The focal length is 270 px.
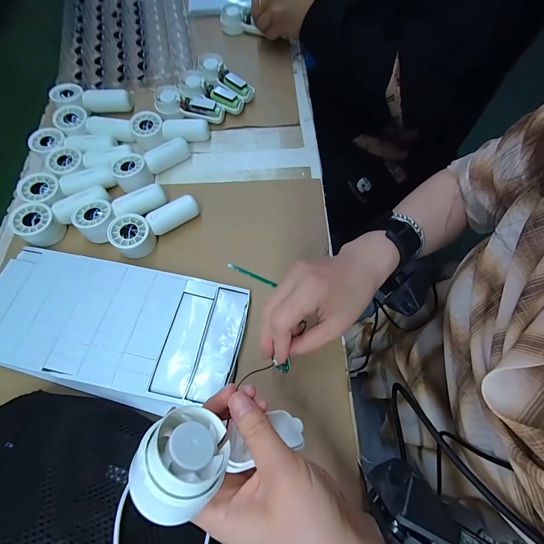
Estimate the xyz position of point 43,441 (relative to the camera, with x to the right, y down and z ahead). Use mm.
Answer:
(-195, 145, 229)

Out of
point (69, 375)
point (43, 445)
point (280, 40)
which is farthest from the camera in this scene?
point (280, 40)

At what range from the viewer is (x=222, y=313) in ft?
1.002

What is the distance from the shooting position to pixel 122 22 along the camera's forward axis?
0.518 meters

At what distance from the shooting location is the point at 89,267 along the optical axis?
1.042 ft

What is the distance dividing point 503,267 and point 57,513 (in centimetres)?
37.9

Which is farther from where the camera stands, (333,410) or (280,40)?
(280,40)

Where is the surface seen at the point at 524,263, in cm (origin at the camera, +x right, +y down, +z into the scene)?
(17.7, -0.6, 18.8)

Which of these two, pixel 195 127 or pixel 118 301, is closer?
pixel 118 301

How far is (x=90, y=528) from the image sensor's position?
0.189 m

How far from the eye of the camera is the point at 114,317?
0.294 m

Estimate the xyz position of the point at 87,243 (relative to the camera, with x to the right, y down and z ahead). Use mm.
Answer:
(-238, -37, 345)

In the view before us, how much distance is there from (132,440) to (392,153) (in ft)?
1.906

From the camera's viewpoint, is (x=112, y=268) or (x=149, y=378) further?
(x=112, y=268)

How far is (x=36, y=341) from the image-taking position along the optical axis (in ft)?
0.942

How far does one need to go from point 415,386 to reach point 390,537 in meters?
0.181

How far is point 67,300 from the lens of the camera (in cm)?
30.6

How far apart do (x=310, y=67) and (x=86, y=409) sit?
2.041 ft

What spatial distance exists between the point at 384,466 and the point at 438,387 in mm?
166

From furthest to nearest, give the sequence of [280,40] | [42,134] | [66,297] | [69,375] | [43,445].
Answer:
[280,40], [42,134], [66,297], [69,375], [43,445]

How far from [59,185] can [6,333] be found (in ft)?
0.625

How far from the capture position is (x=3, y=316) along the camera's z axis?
0.303 m

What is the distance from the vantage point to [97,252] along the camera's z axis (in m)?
0.340
